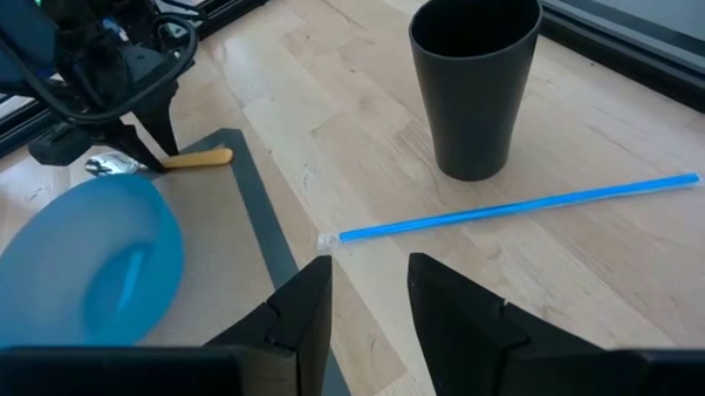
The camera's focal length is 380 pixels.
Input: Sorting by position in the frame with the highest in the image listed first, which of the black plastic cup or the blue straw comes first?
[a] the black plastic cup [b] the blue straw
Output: a
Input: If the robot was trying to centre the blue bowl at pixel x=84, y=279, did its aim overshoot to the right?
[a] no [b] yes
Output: b
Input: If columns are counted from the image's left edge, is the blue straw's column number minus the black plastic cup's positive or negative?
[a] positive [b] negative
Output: a
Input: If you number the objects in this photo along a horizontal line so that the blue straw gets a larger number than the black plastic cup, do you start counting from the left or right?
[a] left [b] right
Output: a
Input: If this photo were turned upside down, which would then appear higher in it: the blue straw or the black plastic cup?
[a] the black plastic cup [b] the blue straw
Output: b
